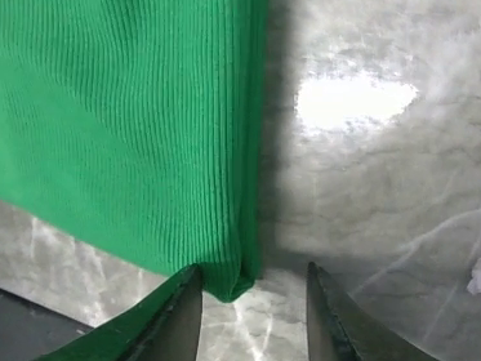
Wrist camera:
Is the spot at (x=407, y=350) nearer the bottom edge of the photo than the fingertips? Yes.
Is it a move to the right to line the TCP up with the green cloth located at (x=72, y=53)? No.
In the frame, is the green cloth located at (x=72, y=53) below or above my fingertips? Above.
